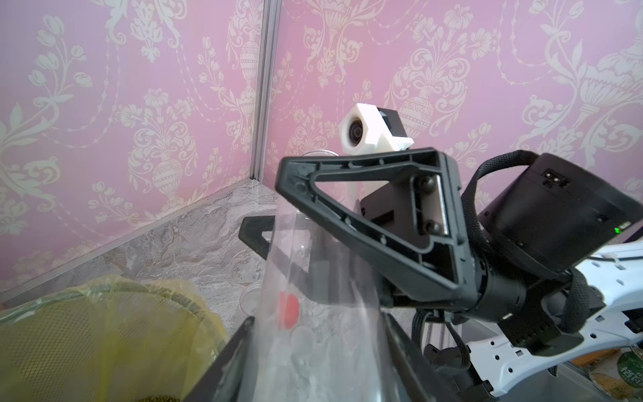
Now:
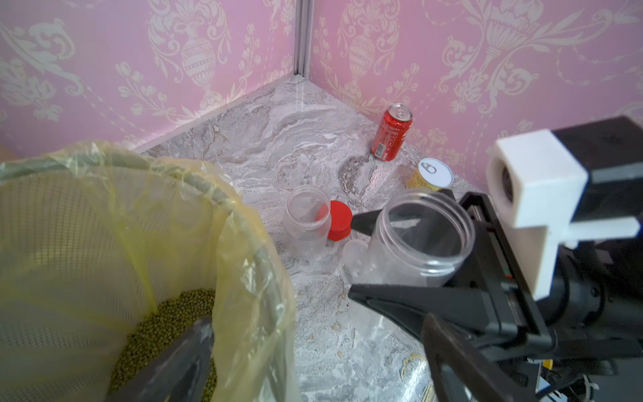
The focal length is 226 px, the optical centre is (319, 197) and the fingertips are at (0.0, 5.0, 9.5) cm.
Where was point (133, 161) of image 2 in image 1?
[135, 287]
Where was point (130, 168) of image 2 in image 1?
[131, 292]
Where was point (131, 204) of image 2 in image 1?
[123, 319]
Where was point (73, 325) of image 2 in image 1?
out of view
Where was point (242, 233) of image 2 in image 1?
[210, 332]
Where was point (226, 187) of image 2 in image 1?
[199, 300]
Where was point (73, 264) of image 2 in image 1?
[46, 377]
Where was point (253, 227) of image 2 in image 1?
[217, 328]
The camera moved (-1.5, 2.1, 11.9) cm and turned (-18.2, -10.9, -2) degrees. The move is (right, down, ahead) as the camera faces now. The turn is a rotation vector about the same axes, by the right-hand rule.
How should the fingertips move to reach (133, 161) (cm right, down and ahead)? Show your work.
In image 1: (135, 287)
Lens distortion: small
With the camera's turn undone = (135, 287) rotated by (18.2, 10.9, 2) degrees = (205, 201)
Parallax in x = 205 − 133 = 72 px
Pixels from centre = 205 − 319 = -114 px
Depth = (focal length × move right − pixels from centre × move ahead) / parallax = (226 × (-1.5) − (-114) × 11.9) / 72 = (-339 − (-1356.6)) / 72 = 1017.6 / 72 = 14.1 cm
Right of the camera ≈ -11.6 cm
Down from the camera ≈ -2.1 cm
Offset = (right, down, depth) − fingertips = (-11.6, -2.1, 14.1) − (0.0, 5.0, 9.5) = (-11.6, -7.1, 4.6) cm
Is that point where the fingertips would close? no
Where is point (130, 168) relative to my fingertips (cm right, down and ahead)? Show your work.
In image 1: (131, 292)
Lens distortion: small
With the camera's turn undone = (131, 292) rotated by (18.2, 10.9, 2) degrees = (202, 204)
Parallax in x = 202 − 130 = 72 px
Pixels from centre = 202 − 319 = -117 px
Depth = (focal length × move right − pixels from centre × move ahead) / parallax = (226 × (-1.5) − (-117) × 11.9) / 72 = (-339 − (-1392.3)) / 72 = 1053.3 / 72 = 14.6 cm
Right of the camera = (x − centre x) × depth / focal length = (130 − 319) × 14.6 / 226 = -12.2 cm
Down from the camera = (y − centre y) × depth / focal length = (168 − 197) × 14.6 / 226 = -1.9 cm
Offset = (right, down, depth) − fingertips = (-12.2, -1.9, 14.6) − (0.0, 5.0, 9.5) = (-12.2, -6.9, 5.1) cm
Is that point where the fingertips would close? no
